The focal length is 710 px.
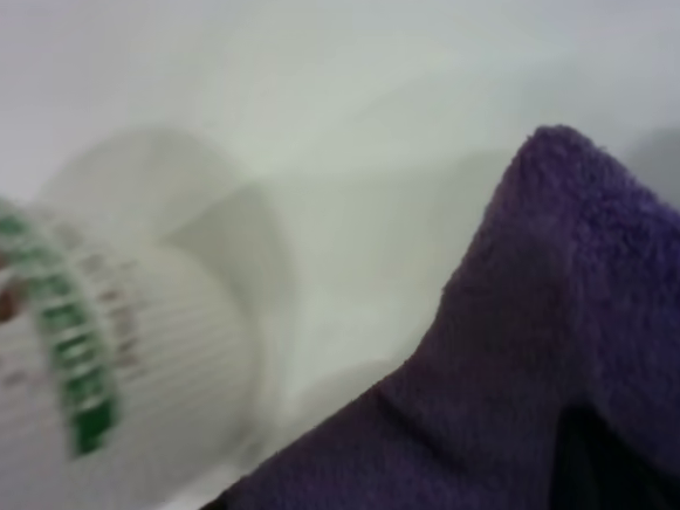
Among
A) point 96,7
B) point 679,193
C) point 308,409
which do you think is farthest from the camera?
point 96,7

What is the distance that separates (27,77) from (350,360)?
0.115 metres

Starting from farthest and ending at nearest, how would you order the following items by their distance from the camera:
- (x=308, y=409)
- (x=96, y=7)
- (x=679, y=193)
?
(x=96, y=7) > (x=308, y=409) > (x=679, y=193)

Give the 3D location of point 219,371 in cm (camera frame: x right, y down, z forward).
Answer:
(-2.7, 2.6, 16.0)

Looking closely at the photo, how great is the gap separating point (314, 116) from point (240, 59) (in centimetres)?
2.4

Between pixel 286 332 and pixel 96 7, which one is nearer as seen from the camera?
pixel 286 332

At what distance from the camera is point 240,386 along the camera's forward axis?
0.525ft

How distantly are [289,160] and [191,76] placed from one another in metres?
0.033

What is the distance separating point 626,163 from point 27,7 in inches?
6.05

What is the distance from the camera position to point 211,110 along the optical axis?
0.165m

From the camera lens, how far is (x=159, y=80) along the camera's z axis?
0.171 m

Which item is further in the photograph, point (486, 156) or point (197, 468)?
point (197, 468)

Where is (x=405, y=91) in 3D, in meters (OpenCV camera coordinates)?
(0.013, -0.034, 0.147)

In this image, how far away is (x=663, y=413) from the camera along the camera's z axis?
0.100 meters

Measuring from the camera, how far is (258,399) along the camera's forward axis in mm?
158

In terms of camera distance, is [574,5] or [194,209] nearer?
[574,5]

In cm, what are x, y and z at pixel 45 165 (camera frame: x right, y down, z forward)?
(-7.5, -2.3, 18.4)

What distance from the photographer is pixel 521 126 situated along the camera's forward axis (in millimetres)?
137

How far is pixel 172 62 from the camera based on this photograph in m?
0.170

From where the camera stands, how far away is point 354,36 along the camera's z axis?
152 mm

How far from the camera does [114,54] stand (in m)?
0.177

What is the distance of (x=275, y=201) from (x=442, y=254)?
4.0cm

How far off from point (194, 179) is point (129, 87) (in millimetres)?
30
